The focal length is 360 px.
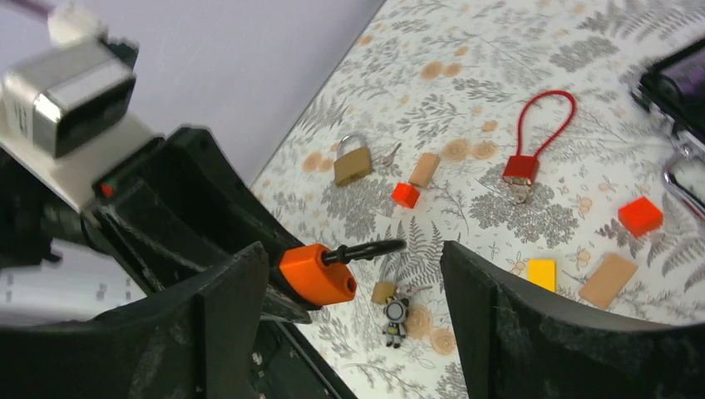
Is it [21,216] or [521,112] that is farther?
[521,112]

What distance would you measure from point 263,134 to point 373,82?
11.52 inches

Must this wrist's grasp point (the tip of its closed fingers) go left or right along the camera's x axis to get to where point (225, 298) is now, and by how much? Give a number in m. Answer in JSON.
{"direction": "left", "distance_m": 0.036}

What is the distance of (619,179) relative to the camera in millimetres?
371

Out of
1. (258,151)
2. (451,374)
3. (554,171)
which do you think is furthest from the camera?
(258,151)

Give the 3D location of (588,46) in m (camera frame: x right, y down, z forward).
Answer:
(0.301, -0.203, 0.460)

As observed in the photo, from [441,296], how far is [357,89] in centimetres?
44.5

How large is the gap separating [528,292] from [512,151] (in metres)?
0.41

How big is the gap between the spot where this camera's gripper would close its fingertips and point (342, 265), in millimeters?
63

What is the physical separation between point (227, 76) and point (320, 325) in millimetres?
530

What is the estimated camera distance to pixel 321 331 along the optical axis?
19.43 inches

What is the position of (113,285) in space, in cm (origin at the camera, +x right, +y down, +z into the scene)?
(-31.0, 10.5, 45.5)

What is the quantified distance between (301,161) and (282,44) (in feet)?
0.92

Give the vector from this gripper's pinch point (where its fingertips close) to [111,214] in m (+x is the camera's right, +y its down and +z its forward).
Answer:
(-0.112, -0.013, 0.015)

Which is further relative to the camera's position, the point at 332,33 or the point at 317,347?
the point at 332,33

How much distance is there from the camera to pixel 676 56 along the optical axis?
36.0cm

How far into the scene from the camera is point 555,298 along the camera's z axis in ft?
0.28

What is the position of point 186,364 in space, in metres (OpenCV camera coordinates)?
(-0.037, 0.035, 0.078)

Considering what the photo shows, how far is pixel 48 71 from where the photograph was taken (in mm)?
140

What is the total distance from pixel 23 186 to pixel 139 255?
8.4 cm

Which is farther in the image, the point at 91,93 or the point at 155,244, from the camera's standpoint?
the point at 155,244

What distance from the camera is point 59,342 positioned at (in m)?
0.05

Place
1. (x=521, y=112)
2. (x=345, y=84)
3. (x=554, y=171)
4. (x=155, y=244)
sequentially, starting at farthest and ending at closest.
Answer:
1. (x=345, y=84)
2. (x=521, y=112)
3. (x=554, y=171)
4. (x=155, y=244)

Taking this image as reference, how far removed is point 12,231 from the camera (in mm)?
222

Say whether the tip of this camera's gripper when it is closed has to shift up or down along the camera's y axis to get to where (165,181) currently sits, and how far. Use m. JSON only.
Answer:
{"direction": "up", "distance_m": 0.030}

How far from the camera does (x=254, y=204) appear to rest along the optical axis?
22.4 cm

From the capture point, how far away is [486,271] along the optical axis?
104 mm
